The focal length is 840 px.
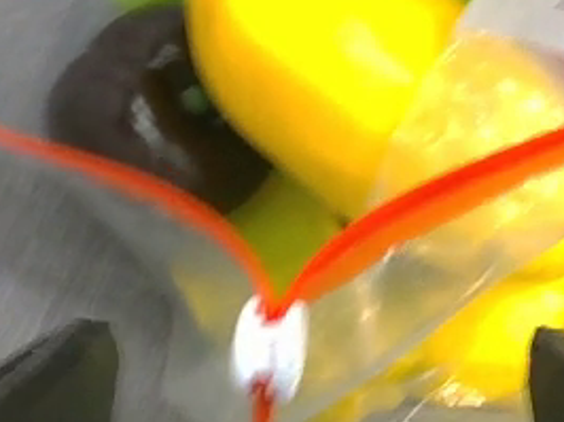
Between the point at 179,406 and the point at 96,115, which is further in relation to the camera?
the point at 179,406

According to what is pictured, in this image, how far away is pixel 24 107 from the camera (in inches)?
11.79

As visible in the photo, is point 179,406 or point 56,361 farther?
point 179,406

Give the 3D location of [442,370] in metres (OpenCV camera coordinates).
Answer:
(0.043, 0.043, 0.222)

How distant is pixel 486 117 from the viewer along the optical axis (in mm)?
160

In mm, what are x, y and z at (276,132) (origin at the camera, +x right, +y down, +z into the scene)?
(-1, -17, 184)

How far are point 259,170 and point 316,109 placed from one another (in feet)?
0.161

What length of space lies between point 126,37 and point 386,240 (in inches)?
4.22

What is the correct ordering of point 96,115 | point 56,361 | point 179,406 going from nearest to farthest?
point 56,361
point 96,115
point 179,406

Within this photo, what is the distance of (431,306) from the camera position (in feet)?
0.514

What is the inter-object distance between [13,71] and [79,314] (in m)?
0.091

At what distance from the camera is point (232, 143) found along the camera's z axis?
0.216 metres

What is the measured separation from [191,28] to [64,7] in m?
0.138

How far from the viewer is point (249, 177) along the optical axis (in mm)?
221

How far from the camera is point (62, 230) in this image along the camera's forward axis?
28.8 centimetres

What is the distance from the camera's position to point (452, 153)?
161 mm

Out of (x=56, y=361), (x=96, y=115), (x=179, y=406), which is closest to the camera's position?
(x=56, y=361)

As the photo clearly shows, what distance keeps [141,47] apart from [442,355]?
0.111 m

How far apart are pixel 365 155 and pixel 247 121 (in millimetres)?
31

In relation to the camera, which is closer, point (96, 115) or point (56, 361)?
point (56, 361)

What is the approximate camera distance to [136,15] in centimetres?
22.3

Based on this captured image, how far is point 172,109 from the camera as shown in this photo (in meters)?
0.212

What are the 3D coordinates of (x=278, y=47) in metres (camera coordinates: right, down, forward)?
(0.000, -0.035, 0.179)
